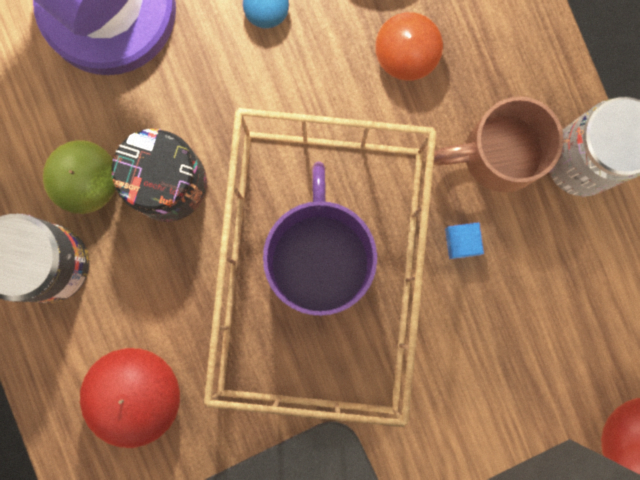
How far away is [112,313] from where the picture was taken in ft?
3.193

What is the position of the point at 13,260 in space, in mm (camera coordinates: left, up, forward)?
(230, -15, 854)

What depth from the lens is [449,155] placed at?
91.5cm

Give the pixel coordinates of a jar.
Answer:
(159,175)

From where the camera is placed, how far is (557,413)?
96.8 centimetres

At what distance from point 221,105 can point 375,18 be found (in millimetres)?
153

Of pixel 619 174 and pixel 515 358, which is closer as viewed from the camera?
pixel 619 174

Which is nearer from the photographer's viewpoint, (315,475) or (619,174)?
(619,174)

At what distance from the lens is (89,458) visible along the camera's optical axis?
96.5cm

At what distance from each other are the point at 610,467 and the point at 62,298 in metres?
0.473

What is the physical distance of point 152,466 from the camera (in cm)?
96.5

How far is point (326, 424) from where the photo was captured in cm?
95.8

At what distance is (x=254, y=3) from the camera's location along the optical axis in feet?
3.123

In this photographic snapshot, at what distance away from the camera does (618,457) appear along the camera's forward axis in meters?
0.911

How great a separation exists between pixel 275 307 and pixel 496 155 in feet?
0.754

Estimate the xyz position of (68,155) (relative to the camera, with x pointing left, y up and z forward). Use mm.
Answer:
(205, 69, 928)

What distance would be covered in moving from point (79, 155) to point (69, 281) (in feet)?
0.338

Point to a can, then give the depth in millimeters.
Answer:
(39, 260), 854 millimeters
